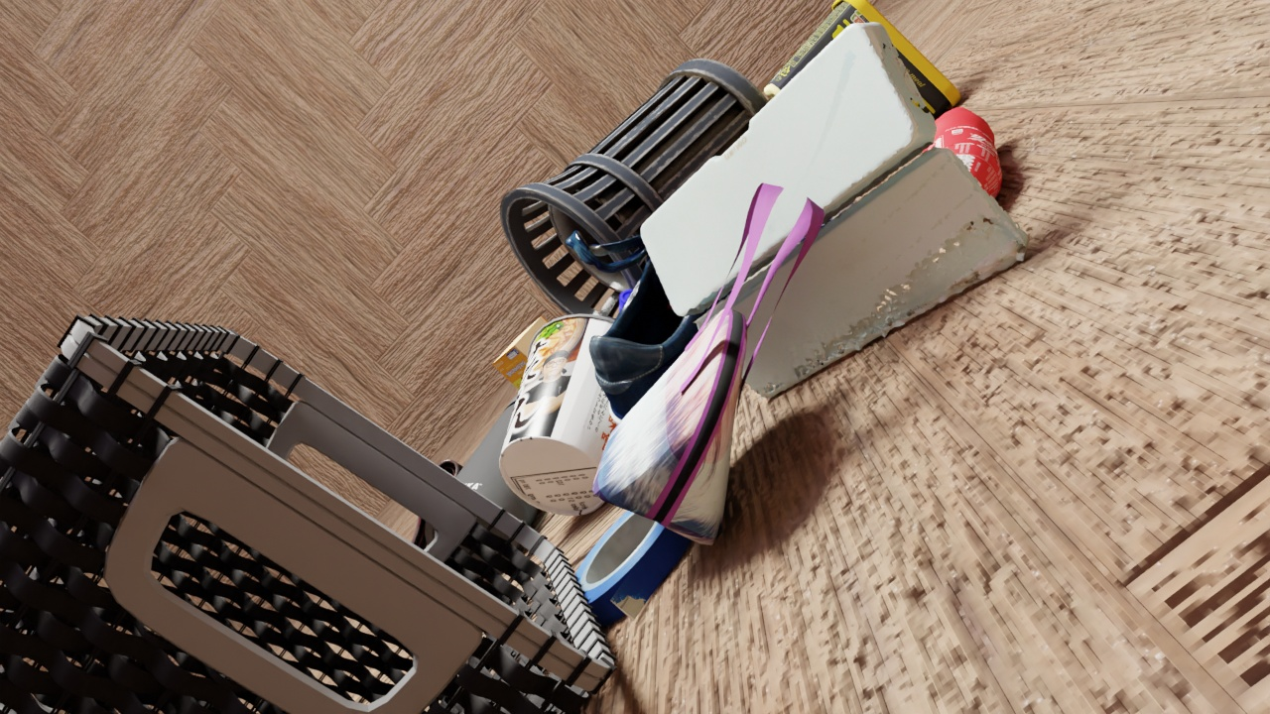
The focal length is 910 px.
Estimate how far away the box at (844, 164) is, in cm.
48.2
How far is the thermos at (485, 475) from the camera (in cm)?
88.6
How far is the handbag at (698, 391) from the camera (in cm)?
45.3
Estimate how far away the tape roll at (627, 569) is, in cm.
51.2
